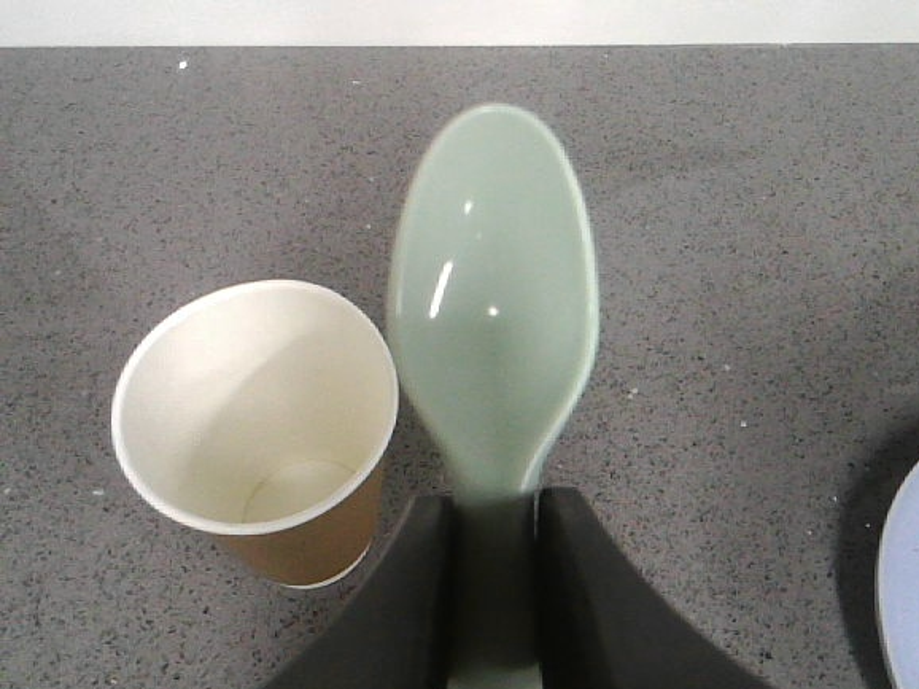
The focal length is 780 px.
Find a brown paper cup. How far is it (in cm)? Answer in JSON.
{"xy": [255, 414], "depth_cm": 29.9}
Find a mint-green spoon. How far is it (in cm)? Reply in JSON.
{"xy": [492, 301], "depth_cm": 12.2}
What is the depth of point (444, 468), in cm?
35.3
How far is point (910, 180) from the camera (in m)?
0.478
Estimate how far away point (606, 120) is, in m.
0.494
